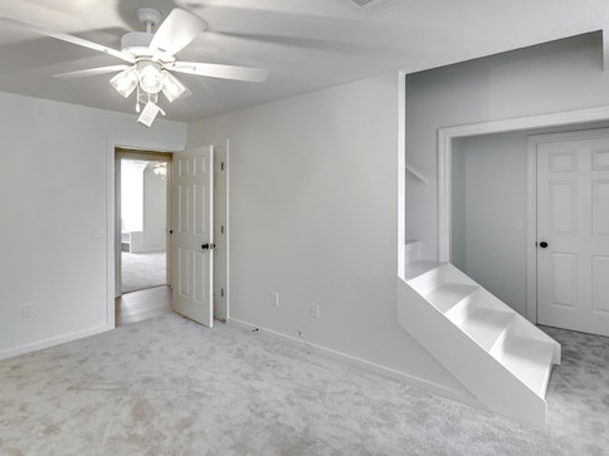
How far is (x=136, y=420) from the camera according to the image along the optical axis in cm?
224

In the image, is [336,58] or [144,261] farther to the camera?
[144,261]

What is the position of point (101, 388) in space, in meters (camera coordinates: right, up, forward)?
(-1.50, -1.18, 2.59)

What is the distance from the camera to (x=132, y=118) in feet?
12.7

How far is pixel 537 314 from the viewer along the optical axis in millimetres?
4324

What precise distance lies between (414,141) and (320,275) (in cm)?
165

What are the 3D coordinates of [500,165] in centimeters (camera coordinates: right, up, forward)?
(221, 73, 441)

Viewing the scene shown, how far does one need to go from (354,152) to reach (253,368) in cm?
197

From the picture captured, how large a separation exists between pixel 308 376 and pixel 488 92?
285cm

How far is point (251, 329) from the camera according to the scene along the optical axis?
152 inches

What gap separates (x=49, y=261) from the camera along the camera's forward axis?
3.31m

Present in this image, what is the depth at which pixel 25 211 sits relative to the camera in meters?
3.14

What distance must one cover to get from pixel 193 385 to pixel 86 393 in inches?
29.5

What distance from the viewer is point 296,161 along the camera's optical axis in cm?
346

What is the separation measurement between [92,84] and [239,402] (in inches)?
107

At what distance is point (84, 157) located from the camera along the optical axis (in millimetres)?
3516

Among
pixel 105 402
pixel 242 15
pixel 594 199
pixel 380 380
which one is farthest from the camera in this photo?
pixel 594 199

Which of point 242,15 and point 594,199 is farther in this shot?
point 594,199

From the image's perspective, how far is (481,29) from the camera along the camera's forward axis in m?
2.14

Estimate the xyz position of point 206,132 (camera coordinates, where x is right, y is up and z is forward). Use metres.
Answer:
(-1.17, 1.14, 4.22)

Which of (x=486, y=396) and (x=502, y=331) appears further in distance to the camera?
(x=502, y=331)

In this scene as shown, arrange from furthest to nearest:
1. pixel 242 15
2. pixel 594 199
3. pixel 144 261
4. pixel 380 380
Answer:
pixel 144 261 > pixel 594 199 > pixel 380 380 > pixel 242 15

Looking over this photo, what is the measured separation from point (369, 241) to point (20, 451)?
8.60 feet
